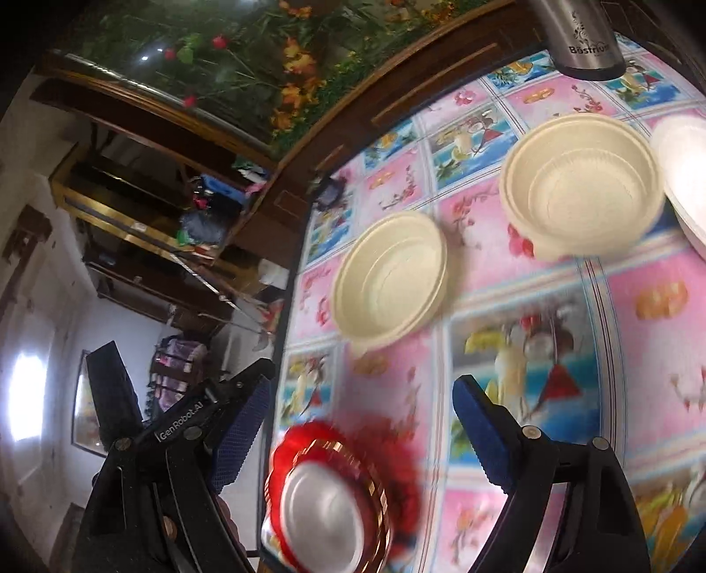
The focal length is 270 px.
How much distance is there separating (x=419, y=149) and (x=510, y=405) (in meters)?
0.37

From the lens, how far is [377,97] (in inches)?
35.12

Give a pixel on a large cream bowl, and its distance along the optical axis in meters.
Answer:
[388, 277], 0.318 meters

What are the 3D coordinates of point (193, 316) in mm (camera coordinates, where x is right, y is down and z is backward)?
(-2496, 197, -3514)

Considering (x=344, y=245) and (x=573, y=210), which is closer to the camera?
(x=573, y=210)

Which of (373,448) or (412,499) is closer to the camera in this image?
(412,499)

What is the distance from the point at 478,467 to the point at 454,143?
1.257 ft

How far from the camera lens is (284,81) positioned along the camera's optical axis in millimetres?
855

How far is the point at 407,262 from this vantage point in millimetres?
304

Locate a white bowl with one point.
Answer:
[686,172]

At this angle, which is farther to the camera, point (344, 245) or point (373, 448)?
point (344, 245)

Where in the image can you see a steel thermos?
[582,35]

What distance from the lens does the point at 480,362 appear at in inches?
8.04

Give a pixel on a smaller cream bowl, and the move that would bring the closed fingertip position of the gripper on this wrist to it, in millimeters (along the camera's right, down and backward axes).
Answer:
(582, 194), offset (196, -134, -37)

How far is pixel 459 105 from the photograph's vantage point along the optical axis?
329mm

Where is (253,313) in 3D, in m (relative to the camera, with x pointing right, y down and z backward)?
(-0.936, 0.088, -2.252)

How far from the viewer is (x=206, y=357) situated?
9.498 feet

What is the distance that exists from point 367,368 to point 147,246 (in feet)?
7.99

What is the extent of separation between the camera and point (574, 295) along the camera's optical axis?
159 mm

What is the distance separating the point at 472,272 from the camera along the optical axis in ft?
0.78

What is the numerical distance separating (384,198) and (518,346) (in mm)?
294
